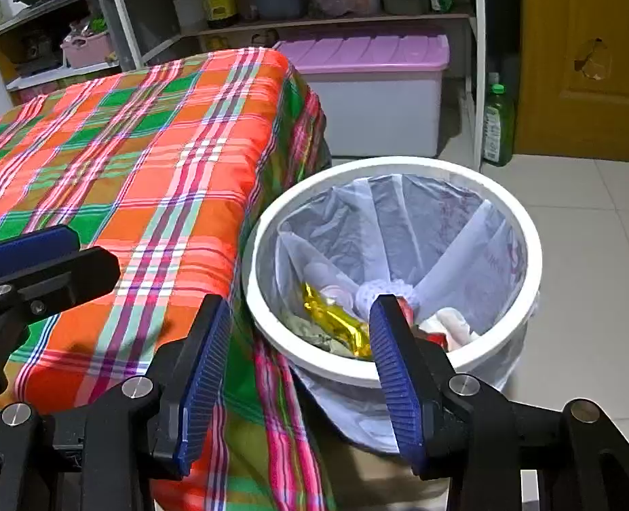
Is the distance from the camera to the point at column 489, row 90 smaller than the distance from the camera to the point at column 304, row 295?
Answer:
No.
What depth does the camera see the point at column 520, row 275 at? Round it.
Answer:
31 centimetres.
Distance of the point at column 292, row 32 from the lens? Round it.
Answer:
126 centimetres.
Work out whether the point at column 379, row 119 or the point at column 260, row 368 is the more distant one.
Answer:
The point at column 379, row 119.
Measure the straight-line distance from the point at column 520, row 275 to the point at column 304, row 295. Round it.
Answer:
21 centimetres.
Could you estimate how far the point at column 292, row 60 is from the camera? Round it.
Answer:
109 centimetres.
